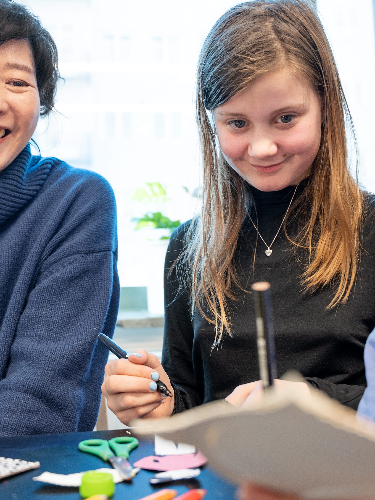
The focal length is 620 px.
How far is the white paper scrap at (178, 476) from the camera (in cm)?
63.4
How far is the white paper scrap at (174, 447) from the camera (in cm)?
72.5
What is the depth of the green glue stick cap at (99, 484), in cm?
59.7
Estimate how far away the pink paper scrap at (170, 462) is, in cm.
67.8
